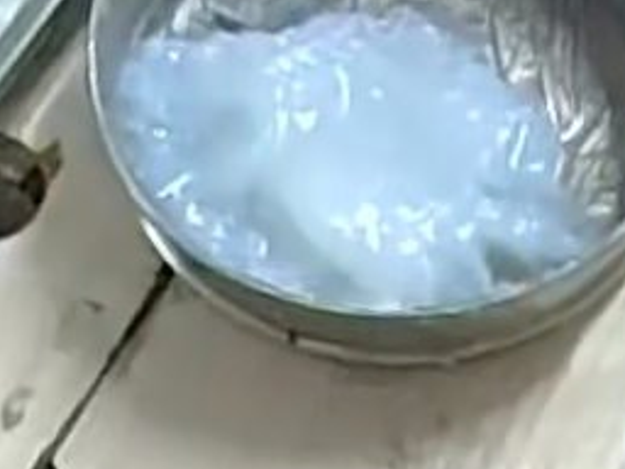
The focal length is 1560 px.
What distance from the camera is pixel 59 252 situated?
383 mm

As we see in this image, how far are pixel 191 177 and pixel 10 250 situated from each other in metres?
0.050

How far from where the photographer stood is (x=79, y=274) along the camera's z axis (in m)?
0.379

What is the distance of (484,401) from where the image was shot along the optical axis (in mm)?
358

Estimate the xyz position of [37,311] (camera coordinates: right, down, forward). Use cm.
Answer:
(-6.5, 1.8, 37.7)

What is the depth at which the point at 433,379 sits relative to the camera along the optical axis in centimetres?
36.0

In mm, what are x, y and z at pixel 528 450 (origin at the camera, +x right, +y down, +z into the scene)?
(49, 49, 352)

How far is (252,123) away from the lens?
37.4 cm

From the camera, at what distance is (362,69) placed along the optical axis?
0.381 metres

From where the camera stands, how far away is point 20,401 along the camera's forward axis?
0.369 m

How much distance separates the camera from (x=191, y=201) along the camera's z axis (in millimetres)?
368

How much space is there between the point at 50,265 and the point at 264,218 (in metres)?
0.055

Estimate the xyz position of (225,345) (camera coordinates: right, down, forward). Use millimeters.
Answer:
(-20, 26, 369)

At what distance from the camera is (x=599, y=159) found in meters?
0.383

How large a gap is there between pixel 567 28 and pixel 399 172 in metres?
0.068
